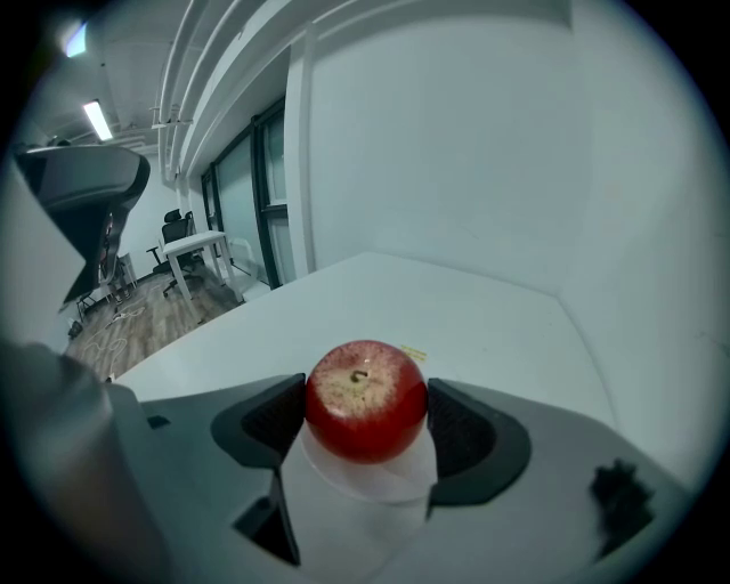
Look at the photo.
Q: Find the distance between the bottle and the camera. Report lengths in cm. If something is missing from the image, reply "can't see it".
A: can't see it
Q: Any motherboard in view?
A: No
